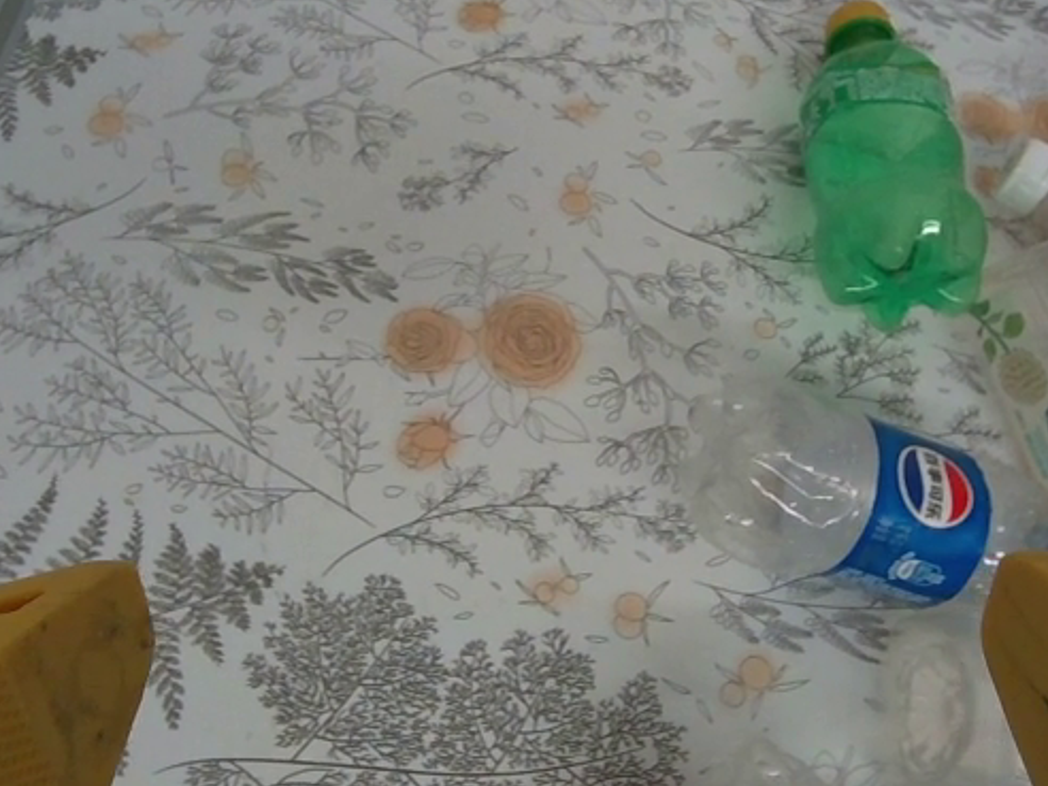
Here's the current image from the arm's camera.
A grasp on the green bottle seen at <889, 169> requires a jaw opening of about 6.0 cm.
